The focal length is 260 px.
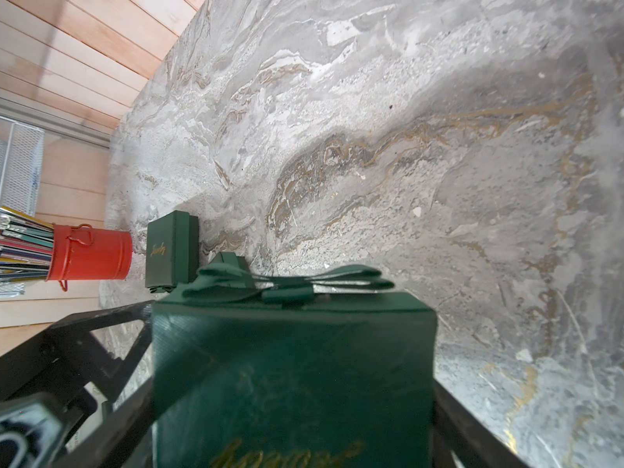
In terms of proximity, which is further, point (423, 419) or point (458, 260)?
point (458, 260)

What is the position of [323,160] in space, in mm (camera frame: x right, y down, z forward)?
(8, -60, 229)

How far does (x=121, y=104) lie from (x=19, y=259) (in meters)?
0.397

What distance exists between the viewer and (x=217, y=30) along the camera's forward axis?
36.1 centimetres

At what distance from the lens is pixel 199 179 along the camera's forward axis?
351 millimetres

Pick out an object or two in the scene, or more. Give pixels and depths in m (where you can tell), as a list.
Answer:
- red cup [91, 253]: 0.425 m
- dark green box [289, 364]

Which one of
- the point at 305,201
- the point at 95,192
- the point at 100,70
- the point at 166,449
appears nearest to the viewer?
the point at 166,449

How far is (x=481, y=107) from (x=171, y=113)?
0.454 meters

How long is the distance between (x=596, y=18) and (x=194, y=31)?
475 millimetres

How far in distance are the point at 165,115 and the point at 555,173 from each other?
518mm

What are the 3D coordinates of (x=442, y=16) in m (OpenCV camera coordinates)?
(0.087, -0.137, 0.181)

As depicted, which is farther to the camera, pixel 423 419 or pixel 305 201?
pixel 305 201

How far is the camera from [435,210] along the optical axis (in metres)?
0.172

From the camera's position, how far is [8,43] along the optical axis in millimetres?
429

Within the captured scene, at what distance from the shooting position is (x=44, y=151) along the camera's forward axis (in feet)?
1.882

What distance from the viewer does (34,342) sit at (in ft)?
0.509

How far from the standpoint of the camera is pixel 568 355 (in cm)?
13.3

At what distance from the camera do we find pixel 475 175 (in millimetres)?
161
